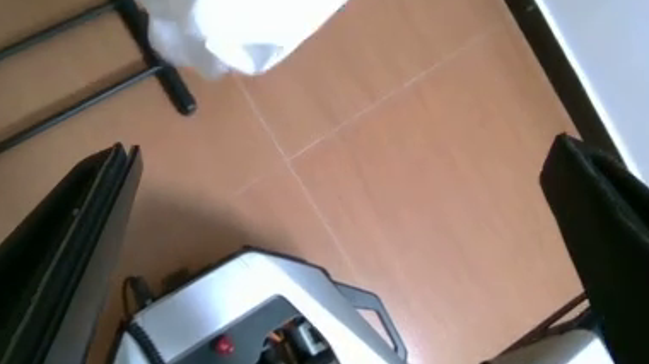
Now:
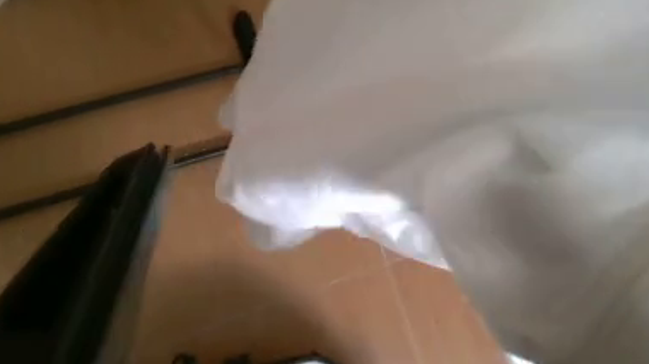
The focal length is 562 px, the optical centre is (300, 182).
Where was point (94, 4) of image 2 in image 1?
out of view
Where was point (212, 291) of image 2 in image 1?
[135, 222]
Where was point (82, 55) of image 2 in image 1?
out of view
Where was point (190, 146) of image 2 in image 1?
[76, 91]
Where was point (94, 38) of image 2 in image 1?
out of view
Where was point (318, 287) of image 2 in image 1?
[231, 196]
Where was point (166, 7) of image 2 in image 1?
out of view
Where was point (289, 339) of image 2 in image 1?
[217, 246]
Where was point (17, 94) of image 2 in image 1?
out of view
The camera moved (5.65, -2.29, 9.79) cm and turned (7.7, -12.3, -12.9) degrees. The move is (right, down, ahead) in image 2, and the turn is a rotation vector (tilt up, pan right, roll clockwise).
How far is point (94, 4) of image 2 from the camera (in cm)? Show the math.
Same point in image 1: out of view, so can't triangulate
Depth ≈ 120.1 cm
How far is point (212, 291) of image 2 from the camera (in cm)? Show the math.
Same point in image 1: (135, 222)
Lens distortion: small
Without the rotation = (135, 222) rotated by (-7.7, 12.3, 12.9) degrees = (245, 272)
Shift in x = 245 − 212 = 33 px
Pixels from centre = 245 − 300 = -55 px
Depth = (focal length × move right − pixels from centre × move ahead) ÷ shift = (562 × 5.65 − (-55) × 9.79) ÷ 33 = (3175.3 − (-538.45)) ÷ 33 = 3713.75 ÷ 33 = 112.5 cm
